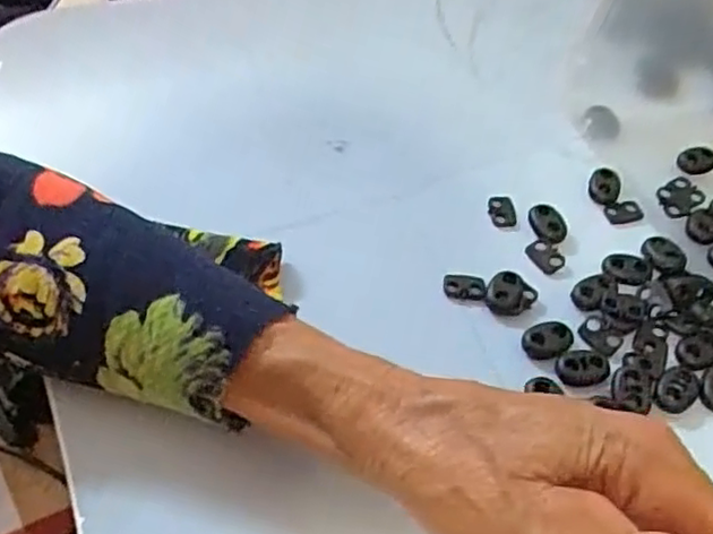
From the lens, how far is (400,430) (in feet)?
0.704

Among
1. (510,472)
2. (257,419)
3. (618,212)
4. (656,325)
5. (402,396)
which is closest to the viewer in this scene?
(510,472)

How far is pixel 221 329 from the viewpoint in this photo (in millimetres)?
247

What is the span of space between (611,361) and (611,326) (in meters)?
0.017

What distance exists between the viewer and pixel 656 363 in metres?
0.309

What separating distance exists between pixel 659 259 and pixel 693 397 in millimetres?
69

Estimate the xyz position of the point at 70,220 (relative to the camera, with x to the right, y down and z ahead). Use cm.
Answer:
(-10.3, -1.7, 26.8)

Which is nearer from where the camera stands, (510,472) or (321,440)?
(510,472)

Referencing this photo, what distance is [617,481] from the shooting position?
0.200m

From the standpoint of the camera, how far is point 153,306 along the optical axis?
10.04 inches

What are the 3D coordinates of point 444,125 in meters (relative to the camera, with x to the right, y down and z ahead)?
(0.047, -0.077, 0.403)

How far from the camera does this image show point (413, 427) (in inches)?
8.45

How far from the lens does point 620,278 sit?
0.333 metres

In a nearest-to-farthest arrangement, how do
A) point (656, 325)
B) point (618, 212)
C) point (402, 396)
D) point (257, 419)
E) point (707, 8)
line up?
1. point (402, 396)
2. point (257, 419)
3. point (656, 325)
4. point (618, 212)
5. point (707, 8)

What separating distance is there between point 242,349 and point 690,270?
0.206 metres

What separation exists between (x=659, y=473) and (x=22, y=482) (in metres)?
0.664

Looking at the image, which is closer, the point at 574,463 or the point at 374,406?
the point at 574,463

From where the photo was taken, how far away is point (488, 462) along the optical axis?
0.201 meters

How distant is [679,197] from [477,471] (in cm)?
21.6

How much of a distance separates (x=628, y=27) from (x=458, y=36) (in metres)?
0.096

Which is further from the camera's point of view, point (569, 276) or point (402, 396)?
point (569, 276)

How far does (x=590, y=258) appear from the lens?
340 mm

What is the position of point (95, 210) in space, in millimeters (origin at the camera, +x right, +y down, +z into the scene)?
(-97, -21, 276)
